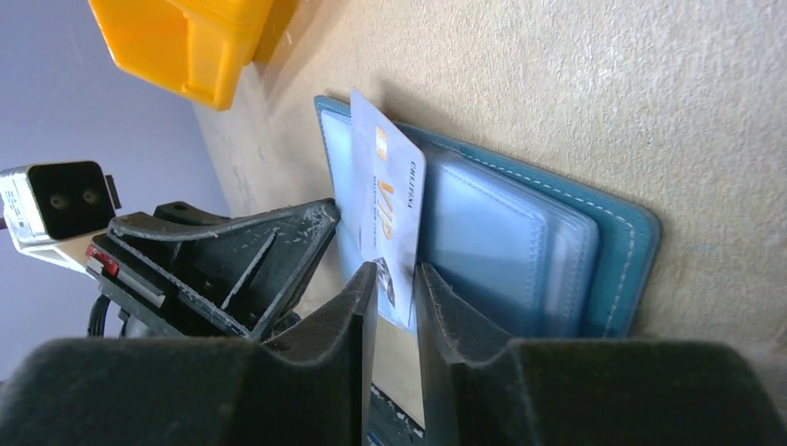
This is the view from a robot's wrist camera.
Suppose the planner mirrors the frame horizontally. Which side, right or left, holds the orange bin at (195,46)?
Right
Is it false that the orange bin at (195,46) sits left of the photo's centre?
No
